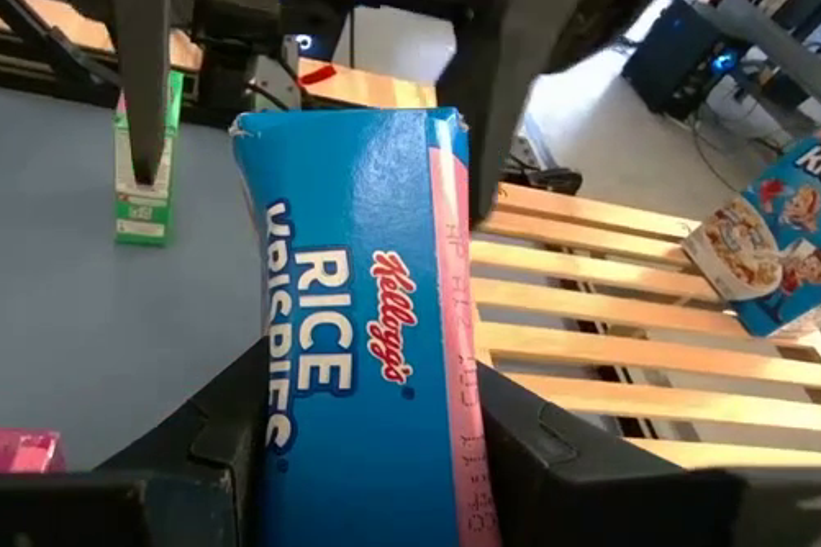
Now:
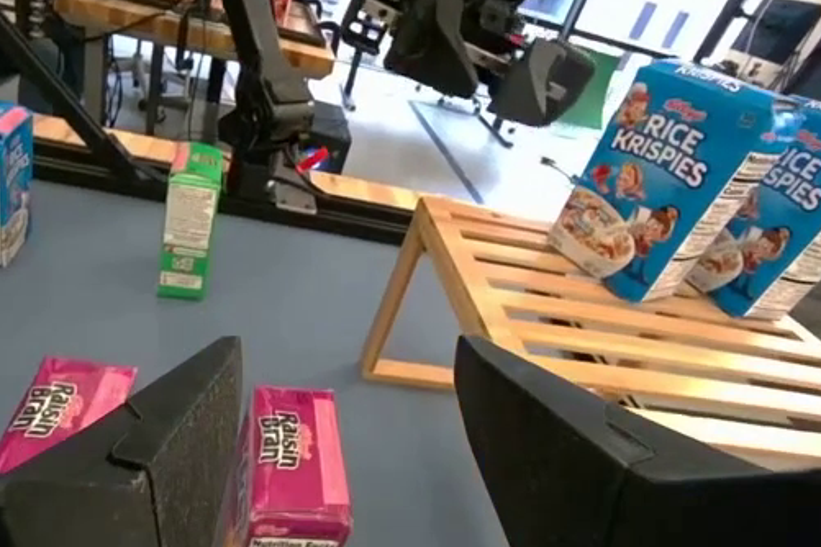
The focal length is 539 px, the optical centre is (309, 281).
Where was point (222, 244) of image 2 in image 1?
[191, 168]
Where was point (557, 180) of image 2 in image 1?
hidden
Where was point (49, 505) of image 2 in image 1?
on the gripper
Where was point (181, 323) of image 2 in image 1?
[141, 279]
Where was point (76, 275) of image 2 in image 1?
[21, 220]
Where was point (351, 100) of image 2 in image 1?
out of view
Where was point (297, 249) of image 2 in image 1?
hidden
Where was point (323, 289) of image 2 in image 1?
hidden
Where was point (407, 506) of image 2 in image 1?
hidden
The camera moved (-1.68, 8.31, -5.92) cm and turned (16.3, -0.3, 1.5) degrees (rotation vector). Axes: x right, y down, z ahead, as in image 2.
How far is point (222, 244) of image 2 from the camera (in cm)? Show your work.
Same point in image 1: (191, 168)
Lens distortion: small
Corrected for the turn = (191, 168) rotated by (-16.3, 0.3, -1.5) degrees = (195, 326)
Parallax in y = 326 − 244 = 82 px
Pixels from centre = 326 − 281 = 45 px
Depth = (focal length × move down − pixels from centre × move ahead) / parallax = (539 × 8.31 − 45 × (-5.92)) / 82 = (4479.09 − (-266.4)) / 82 = 4745.49 / 82 = 57.9 cm
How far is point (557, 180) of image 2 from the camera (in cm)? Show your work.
Same point in image 1: hidden, so can't triangulate
Depth by eye ≈ 365.0 cm
